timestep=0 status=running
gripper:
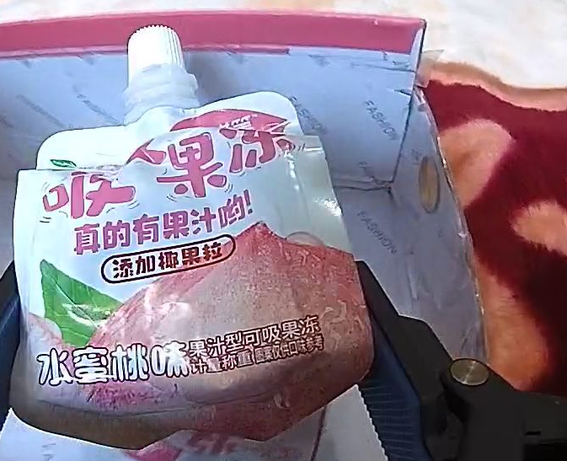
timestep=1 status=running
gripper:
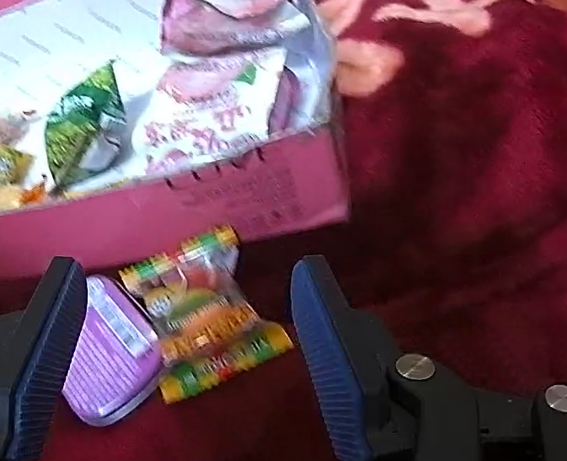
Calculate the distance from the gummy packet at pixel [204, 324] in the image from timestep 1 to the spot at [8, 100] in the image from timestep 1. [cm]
25.6
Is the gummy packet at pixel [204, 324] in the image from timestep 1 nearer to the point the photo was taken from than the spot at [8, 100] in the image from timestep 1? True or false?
true
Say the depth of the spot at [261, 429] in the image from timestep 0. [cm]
9.6
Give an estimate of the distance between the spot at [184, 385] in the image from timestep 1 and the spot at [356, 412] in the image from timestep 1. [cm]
12.3
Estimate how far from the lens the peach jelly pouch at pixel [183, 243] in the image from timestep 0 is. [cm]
9.7
